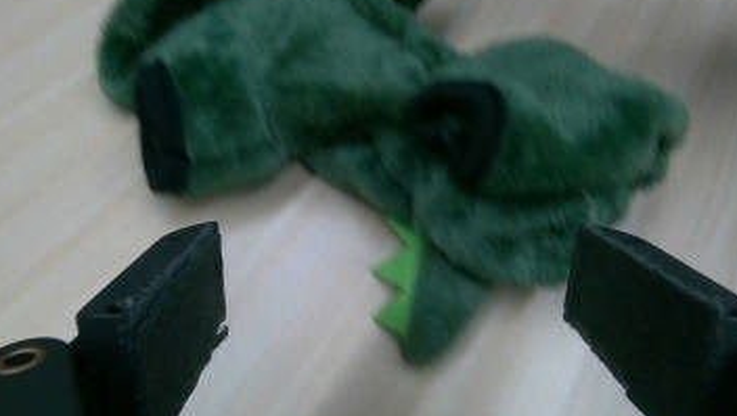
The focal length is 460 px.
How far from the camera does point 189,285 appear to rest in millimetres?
76

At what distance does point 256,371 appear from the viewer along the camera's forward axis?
15.2cm

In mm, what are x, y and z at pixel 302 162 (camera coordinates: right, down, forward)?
(-29, -20, 196)

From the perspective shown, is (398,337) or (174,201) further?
(174,201)

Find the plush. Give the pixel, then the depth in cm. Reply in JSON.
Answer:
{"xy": [499, 189], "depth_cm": 15.6}

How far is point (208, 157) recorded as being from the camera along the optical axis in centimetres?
16.8

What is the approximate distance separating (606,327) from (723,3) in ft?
0.97

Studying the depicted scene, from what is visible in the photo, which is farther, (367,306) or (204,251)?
(367,306)

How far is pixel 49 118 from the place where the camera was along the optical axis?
0.674 ft

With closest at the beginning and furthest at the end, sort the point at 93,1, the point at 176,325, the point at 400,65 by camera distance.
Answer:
the point at 176,325 → the point at 400,65 → the point at 93,1

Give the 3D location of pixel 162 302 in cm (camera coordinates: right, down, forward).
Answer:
(-3.1, 1.4, 6.7)

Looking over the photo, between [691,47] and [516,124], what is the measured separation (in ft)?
0.58

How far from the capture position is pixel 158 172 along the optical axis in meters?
0.17

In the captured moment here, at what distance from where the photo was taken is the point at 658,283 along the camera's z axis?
0.07 m

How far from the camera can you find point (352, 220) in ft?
0.60

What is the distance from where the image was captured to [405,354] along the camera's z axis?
0.515ft

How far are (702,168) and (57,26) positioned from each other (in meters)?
0.33

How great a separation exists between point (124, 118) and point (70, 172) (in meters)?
0.04
